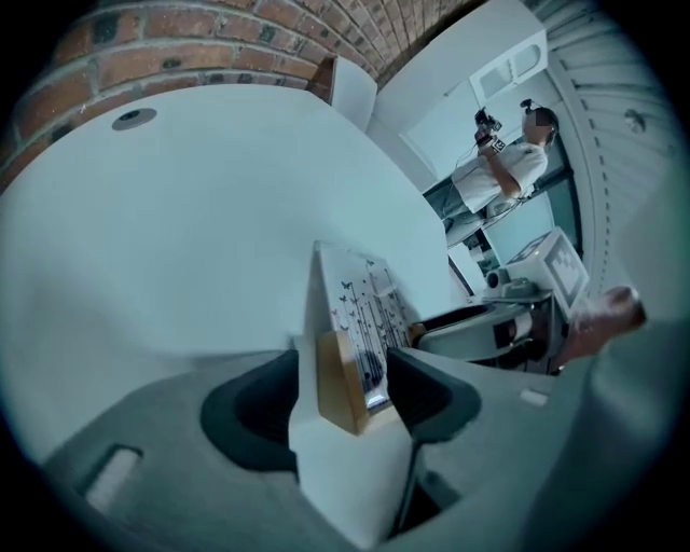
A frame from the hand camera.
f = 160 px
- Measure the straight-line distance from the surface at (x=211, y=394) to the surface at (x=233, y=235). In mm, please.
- My estimate is 103 mm.
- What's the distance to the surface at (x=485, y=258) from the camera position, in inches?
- Close to 84.3 in.
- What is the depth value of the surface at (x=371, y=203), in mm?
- About 239 mm from the camera.
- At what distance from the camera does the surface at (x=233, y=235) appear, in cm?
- Estimated at 10.5 cm.
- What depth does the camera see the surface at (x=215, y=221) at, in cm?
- About 10.0 cm.
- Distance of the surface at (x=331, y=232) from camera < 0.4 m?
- yes
